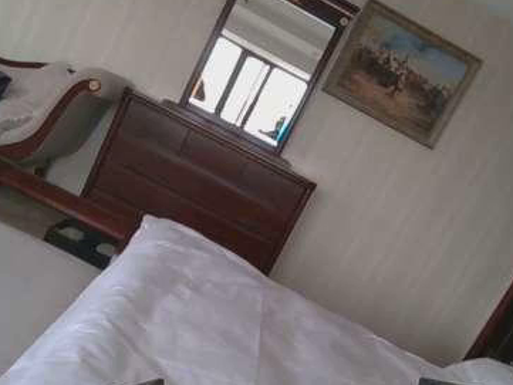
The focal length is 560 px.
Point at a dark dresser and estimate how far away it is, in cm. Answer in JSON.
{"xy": [166, 162], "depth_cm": 307.5}
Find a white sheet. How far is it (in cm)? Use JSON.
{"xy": [255, 361], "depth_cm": 103.8}
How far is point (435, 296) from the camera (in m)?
3.800
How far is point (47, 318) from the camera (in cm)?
120.7
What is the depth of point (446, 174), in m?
3.610
